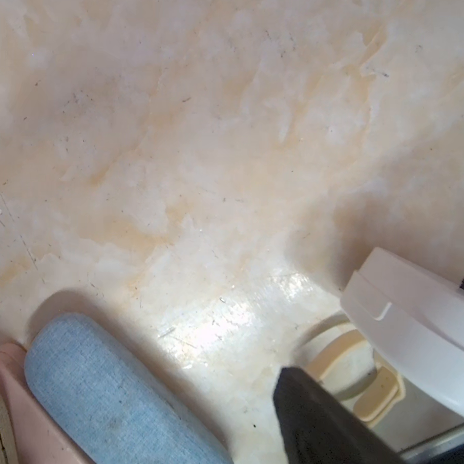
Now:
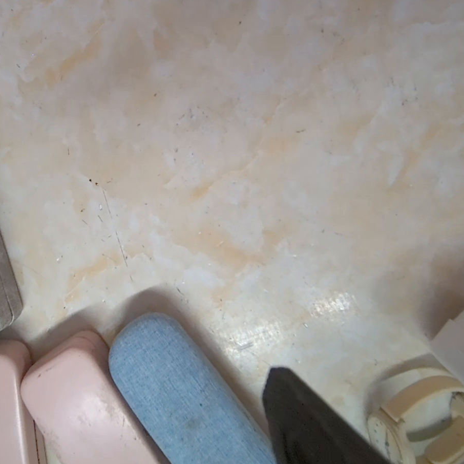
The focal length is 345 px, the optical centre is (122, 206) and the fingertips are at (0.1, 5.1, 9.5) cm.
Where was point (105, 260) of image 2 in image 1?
[14, 267]
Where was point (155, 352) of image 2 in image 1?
[67, 354]
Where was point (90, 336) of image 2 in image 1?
[9, 348]
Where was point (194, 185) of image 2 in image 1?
[91, 173]
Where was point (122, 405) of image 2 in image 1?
[44, 416]
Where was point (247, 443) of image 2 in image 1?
[173, 433]
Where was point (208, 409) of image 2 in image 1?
[128, 405]
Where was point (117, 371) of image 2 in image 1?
[32, 381]
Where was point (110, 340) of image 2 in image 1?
[27, 350]
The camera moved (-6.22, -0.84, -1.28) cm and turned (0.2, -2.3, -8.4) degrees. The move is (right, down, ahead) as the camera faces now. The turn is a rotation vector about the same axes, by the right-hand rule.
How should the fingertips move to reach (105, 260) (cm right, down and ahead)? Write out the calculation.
Same point in image 1: (14, 267)
Lens distortion: small
Corrected for the turn = (14, 267) rotated by (-0.2, 2.3, 8.4) degrees = (21, 252)
Shift in x = 21 - 105 = -84 px
Pixels from centre = 21 - 122 = -101 px
Depth = (focal length * move right - pixels from centre * move ahead) / shift = (345 * (-6.22) - (-101) * (-1.28)) / (-84) = (-2145.9 - 129.28) / (-84) = -2275.18 / (-84) = 27.1 cm
Right of the camera: about -1.3 cm
Down from the camera: about 4.0 cm
Offset = (right, down, depth) - fingertips = (-1.3, 4.0, 27.1) - (0.1, 5.1, 9.5) = (-1.4, -1.1, 17.6) cm
Between the fingers? no
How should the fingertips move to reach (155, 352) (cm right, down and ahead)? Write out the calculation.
Same point in image 1: (67, 354)
Lens distortion: small
Corrected for the turn = (67, 354) rotated by (-0.2, 2.3, 8.4) degrees = (60, 346)
Shift in x = 60 - 155 = -95 px
Pixels from centre = 60 - 122 = -62 px
Depth = (focal length * move right - pixels from centre * move ahead) / shift = (345 * (-6.22) - (-62) * (-1.28)) / (-95) = (-2145.9 - 79.36) / (-95) = -2225.26 / (-95) = 23.4 cm
Right of the camera: about 2.3 cm
Down from the camera: about 9.3 cm
Offset = (right, down, depth) - fingertips = (2.3, 9.3, 23.4) - (0.1, 5.1, 9.5) = (2.2, 4.2, 13.9) cm
Between the fingers? no
